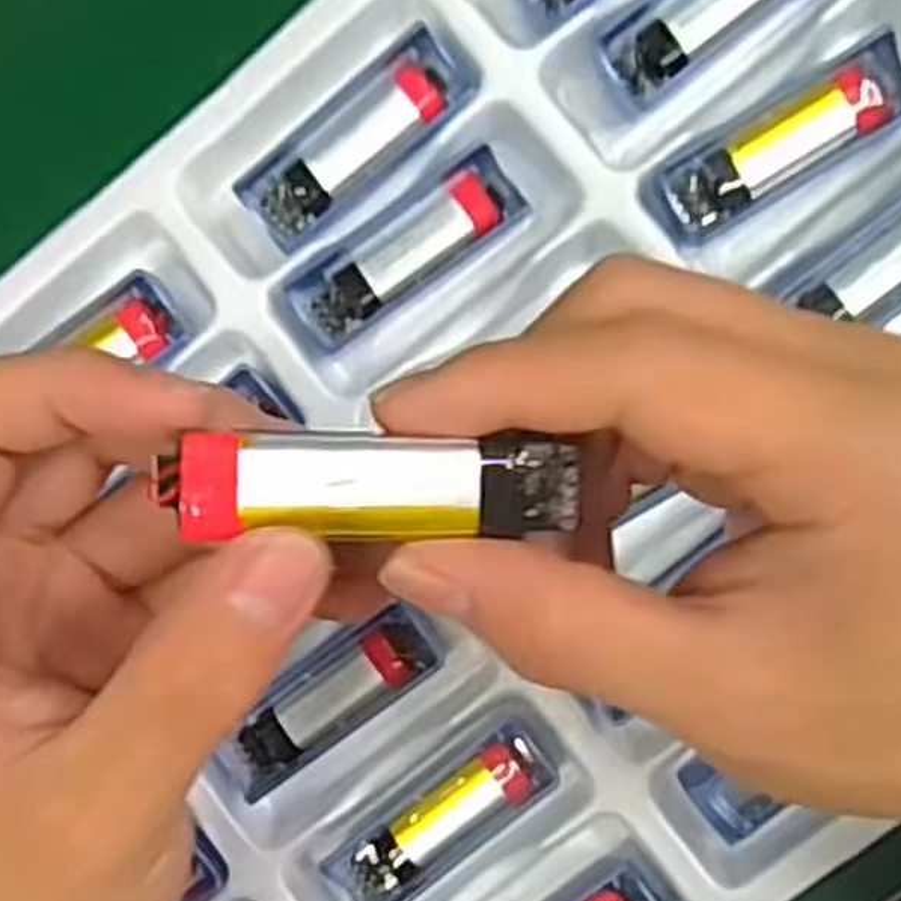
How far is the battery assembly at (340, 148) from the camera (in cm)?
36.2
